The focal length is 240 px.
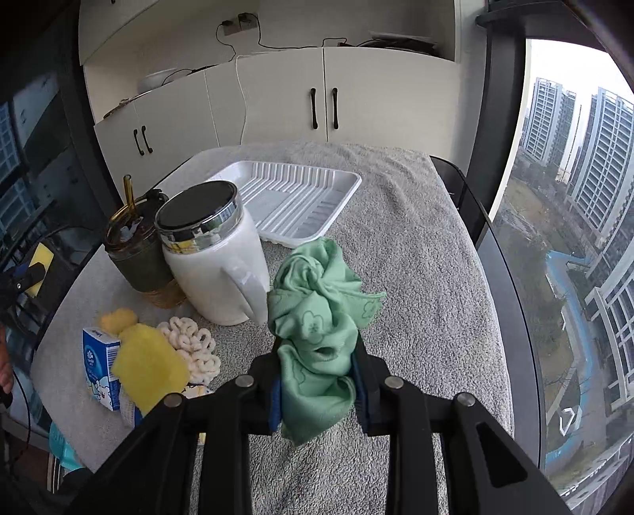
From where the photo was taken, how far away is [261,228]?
332 millimetres

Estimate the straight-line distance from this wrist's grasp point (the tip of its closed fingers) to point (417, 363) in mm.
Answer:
118

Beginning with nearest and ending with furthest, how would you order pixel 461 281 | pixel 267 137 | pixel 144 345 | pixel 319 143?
pixel 144 345 < pixel 461 281 < pixel 319 143 < pixel 267 137

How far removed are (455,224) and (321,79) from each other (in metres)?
0.541

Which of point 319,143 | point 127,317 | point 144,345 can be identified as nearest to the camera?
point 144,345

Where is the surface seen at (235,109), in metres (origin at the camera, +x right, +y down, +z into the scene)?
(-0.259, -0.525, 0.607)

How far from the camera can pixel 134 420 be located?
0.459ft

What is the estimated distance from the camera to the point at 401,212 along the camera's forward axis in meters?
0.339

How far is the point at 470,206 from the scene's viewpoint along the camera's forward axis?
1.234 feet

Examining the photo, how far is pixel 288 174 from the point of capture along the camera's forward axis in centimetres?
41.9

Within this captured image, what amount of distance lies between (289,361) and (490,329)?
22.8 cm

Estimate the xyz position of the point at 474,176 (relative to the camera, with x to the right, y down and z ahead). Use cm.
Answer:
(46.3, -29.3, 56.7)

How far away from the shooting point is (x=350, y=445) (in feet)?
0.502

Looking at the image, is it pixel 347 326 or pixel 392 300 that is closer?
pixel 347 326

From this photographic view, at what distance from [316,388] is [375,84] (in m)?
0.715

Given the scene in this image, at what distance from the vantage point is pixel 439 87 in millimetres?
454

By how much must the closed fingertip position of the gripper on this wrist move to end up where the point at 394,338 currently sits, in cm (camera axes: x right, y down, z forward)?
(7.0, 2.2, 8.2)

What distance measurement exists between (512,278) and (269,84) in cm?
75.1

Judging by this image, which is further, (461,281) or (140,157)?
(140,157)

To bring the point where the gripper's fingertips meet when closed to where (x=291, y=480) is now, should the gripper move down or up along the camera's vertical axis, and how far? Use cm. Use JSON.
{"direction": "down", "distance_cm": 12.0}

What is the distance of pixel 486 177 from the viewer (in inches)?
21.59

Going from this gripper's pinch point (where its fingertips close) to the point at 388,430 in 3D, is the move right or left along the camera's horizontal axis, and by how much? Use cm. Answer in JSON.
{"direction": "right", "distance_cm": 2.2}

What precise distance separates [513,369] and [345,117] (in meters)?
0.702

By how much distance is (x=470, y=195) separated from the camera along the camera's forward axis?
1.318 feet

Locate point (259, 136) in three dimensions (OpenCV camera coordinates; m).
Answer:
(-0.187, -0.445, 0.675)

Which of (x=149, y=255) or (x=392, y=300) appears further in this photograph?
(x=392, y=300)

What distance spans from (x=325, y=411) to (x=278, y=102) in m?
0.764
